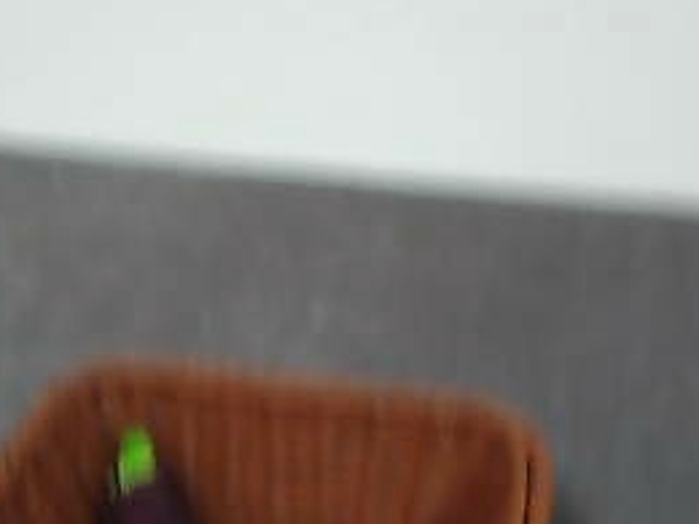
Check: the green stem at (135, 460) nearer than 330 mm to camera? Nope.
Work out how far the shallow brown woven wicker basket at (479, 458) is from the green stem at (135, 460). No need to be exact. Approx. 130 mm.
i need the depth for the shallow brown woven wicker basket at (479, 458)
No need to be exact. Approx. 451 mm.
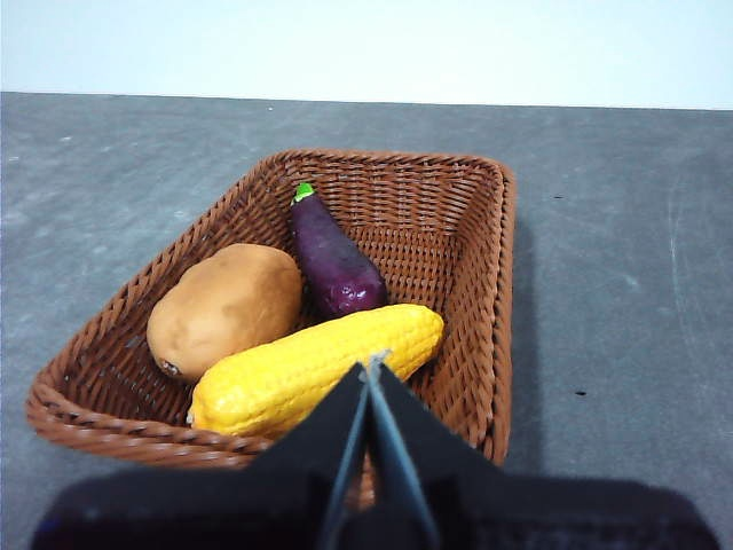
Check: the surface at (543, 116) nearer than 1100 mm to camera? Yep.
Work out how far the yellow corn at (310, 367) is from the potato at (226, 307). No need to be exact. Approx. 51 mm.
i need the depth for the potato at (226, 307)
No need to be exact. Approx. 244 mm.
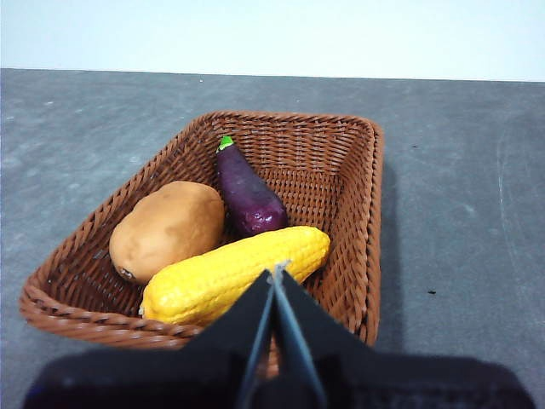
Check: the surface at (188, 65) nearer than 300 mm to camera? Nope.
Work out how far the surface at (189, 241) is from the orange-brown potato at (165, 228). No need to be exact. Approx. 17 mm.
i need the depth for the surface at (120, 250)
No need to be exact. Approx. 241 mm.
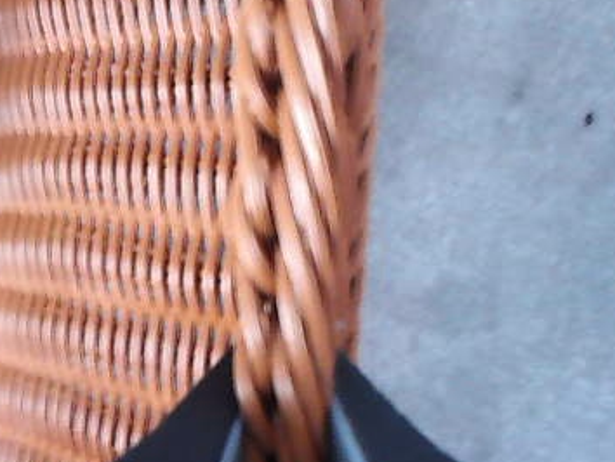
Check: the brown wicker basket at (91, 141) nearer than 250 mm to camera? Yep.
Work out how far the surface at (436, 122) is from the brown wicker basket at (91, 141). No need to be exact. Approx. 130 mm.
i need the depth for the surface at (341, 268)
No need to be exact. Approx. 105 mm.
